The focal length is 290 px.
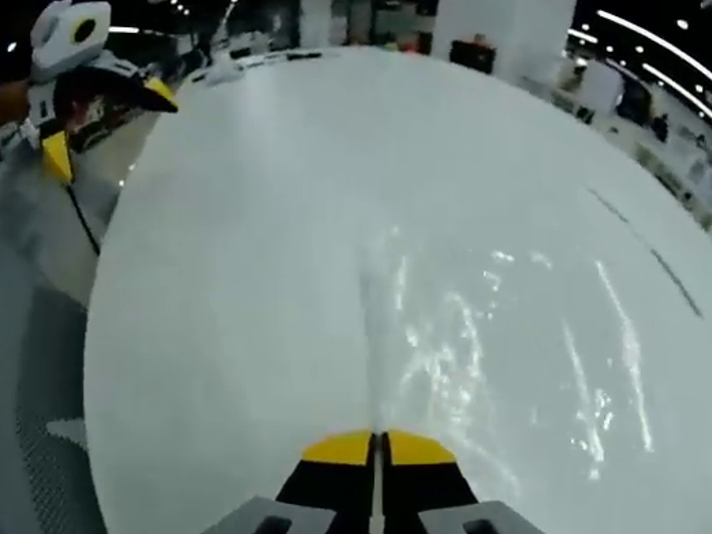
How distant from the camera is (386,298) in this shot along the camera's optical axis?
16.9 centimetres

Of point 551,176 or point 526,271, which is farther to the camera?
point 551,176

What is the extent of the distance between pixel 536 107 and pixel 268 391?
92.1cm

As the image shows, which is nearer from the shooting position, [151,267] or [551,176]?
[151,267]

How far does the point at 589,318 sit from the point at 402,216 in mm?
168

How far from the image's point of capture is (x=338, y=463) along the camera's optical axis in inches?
3.00

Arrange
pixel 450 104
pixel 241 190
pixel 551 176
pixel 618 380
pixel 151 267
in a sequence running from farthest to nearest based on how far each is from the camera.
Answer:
pixel 450 104, pixel 551 176, pixel 241 190, pixel 151 267, pixel 618 380

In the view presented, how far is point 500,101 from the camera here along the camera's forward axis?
563 millimetres

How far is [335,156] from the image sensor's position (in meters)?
0.29

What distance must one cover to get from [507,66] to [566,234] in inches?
99.55

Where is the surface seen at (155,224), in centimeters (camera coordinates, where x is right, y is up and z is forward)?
(-18.3, 4.2, 21.5)

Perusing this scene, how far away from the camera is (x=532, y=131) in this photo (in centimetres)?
42.9

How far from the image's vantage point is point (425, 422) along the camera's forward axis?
0.398ft

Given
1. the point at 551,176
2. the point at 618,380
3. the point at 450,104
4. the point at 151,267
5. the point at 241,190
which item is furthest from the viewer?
the point at 450,104

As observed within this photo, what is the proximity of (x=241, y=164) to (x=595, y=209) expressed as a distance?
1.379 feet

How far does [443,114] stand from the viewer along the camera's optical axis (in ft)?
1.36

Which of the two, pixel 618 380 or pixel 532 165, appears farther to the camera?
pixel 532 165

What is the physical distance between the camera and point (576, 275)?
0.19 metres

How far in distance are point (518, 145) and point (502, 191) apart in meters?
0.18

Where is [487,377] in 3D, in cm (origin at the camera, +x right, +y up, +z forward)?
(7.0, -5.9, 13.6)

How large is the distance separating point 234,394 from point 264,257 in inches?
3.66

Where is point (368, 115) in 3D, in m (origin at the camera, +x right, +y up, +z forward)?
(0.014, 0.222, 0.380)

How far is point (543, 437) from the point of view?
0.11 m
